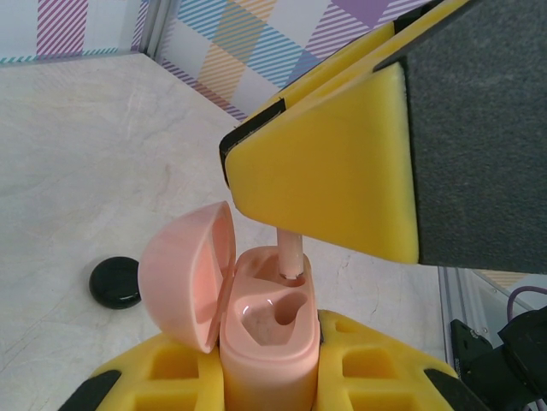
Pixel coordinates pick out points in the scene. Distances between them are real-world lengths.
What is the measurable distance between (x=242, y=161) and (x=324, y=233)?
0.022 m

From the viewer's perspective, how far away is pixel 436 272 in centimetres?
60.4

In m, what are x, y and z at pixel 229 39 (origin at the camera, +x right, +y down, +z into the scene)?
(-0.079, -0.335, 0.671)

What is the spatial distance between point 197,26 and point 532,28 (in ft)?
2.438

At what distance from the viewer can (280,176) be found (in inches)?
2.55

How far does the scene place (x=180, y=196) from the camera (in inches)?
16.85

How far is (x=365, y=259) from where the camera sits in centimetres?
52.6

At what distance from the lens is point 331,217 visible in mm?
62

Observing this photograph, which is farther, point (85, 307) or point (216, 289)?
point (85, 307)

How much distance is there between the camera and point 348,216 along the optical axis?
2.38 inches

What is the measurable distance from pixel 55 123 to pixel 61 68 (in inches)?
5.64

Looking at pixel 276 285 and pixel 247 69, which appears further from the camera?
pixel 247 69

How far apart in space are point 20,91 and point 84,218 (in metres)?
0.224

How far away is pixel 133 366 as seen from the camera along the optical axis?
0.201 ft

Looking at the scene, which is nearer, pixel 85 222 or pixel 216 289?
pixel 216 289

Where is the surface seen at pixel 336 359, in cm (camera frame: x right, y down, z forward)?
(1.3, 2.8, 6.2)

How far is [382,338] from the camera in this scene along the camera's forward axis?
69 millimetres
